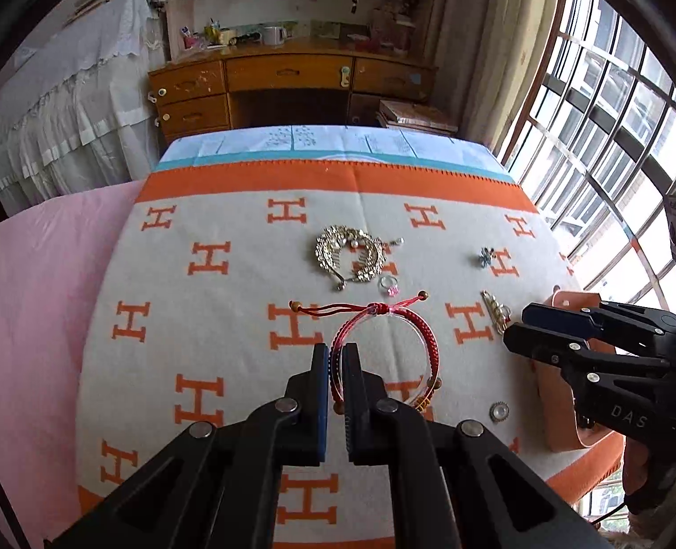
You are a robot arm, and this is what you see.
How far into the scene is the point at (286,49), counting from the camera?
=> It's about 29.7 in away.
What's nearer the camera in this picture, the point at (185,357) or the point at (276,117)?
=> It's the point at (185,357).
Which of the point at (268,223) and the point at (172,85) is at the greater distance from the camera?
=> The farther one is the point at (172,85).
